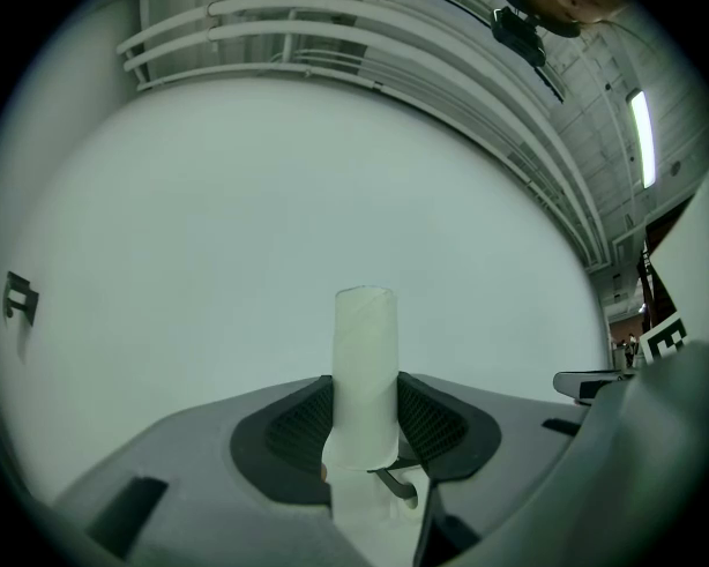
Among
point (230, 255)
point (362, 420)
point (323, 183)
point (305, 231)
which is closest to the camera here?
point (362, 420)

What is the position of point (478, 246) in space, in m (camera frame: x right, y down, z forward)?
(0.358, -0.109, 0.436)

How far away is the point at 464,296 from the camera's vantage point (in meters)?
0.352

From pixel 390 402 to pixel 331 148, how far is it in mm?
559

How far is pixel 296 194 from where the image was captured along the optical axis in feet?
1.061

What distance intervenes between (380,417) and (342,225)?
30.8 centimetres

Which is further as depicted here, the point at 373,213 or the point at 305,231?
the point at 373,213

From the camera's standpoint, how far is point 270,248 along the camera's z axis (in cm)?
27.2

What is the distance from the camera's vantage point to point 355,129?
49.6 cm

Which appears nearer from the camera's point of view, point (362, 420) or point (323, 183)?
point (362, 420)

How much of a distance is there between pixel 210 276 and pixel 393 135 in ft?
2.481

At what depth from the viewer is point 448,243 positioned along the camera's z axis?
0.397 metres

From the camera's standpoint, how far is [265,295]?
0.245m

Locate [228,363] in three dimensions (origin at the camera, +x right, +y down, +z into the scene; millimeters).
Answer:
(-176, 110, 199)

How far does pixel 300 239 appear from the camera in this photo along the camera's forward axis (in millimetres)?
292

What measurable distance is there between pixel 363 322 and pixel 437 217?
0.434 meters

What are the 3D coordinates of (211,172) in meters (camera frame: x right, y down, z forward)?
(-0.322, -0.252, 0.291)

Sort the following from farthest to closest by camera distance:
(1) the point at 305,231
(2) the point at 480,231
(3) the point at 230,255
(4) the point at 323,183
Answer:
(2) the point at 480,231 → (4) the point at 323,183 → (1) the point at 305,231 → (3) the point at 230,255

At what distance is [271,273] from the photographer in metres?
0.259

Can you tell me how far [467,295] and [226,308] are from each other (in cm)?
46.4

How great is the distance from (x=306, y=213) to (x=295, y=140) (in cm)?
28.5

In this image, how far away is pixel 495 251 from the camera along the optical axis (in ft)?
1.521
